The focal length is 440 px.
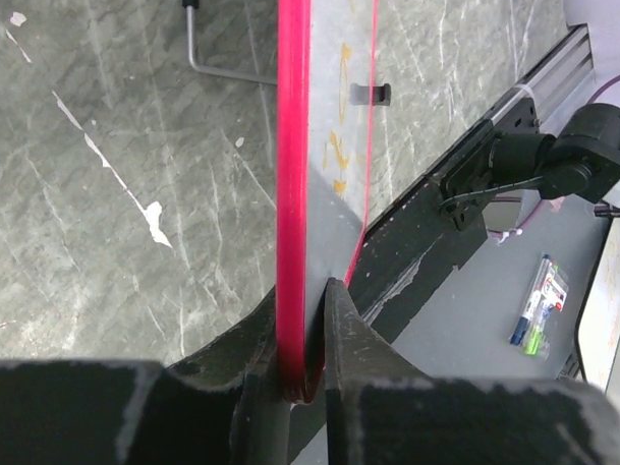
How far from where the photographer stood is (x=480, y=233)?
0.524m

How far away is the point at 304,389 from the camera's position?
0.330 ft

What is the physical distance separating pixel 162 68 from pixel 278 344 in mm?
249

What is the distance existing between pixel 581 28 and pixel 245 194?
1.910ft

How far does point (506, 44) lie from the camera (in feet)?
1.670

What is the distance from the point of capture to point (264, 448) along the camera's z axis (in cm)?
7.1

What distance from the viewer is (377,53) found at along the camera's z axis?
1.278 ft

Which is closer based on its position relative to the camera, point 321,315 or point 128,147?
point 321,315

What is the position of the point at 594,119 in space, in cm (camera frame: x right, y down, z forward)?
(27.4, -10.9, 40.8)

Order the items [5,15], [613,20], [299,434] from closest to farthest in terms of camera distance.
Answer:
1. [5,15]
2. [299,434]
3. [613,20]

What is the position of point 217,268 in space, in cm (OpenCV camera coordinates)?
(-6.8, 2.7, 33.0)

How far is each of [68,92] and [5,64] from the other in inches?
1.21

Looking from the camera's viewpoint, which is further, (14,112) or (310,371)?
(14,112)

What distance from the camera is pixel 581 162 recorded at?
0.400 metres

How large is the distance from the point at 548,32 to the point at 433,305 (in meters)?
0.395

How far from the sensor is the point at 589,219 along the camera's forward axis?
0.720m

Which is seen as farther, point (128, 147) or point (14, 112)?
point (128, 147)

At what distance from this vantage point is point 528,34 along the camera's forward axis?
1.750ft

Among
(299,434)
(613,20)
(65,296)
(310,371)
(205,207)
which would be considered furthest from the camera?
(613,20)

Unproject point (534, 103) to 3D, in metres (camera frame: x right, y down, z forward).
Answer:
(0.295, -0.169, 0.561)

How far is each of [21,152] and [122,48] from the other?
8.4 cm

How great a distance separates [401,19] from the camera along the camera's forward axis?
15.83 inches

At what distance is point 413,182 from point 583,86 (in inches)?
15.74
